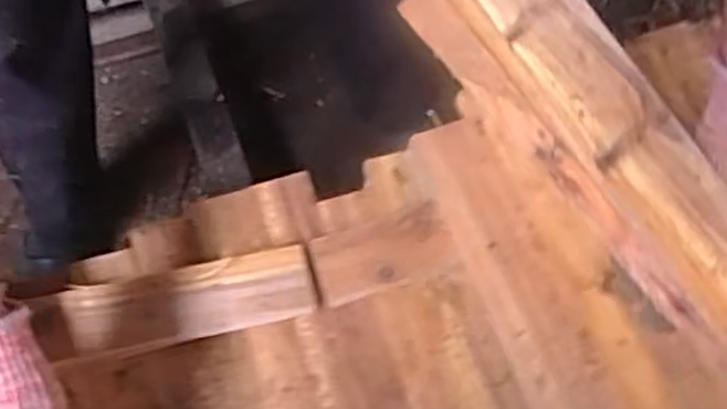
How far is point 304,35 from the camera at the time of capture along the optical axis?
1.137m

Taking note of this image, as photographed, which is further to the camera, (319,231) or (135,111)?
(135,111)

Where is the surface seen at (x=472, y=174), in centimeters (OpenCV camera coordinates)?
(8.6, -2.4, 65.7)

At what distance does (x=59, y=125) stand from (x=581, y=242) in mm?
456

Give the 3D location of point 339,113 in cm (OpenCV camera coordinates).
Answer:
(-3.2, -12.3, 110.8)

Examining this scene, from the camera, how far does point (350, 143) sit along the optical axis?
1.096 meters

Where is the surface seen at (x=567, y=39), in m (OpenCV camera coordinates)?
(0.126, -0.102, 0.518)

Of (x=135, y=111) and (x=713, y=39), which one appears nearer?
(x=713, y=39)

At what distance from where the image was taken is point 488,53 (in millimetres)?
568

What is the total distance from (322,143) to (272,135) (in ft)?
0.225

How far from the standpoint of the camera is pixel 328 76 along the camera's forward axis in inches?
44.35

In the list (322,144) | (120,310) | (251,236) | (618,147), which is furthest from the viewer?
(322,144)

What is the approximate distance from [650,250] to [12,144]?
1.837 ft

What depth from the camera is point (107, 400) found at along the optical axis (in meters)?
0.599

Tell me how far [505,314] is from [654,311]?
0.360ft

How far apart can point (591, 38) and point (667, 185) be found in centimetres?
10.2

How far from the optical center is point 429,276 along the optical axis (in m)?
0.657

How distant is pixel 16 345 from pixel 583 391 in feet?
1.242

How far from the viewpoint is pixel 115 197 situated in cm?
102.9

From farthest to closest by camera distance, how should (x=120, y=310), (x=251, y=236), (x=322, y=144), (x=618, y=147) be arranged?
(x=322, y=144) > (x=251, y=236) > (x=120, y=310) > (x=618, y=147)

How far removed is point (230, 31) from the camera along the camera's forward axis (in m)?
1.137

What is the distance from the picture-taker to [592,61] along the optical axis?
0.512 metres

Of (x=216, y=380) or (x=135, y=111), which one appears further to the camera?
(x=135, y=111)
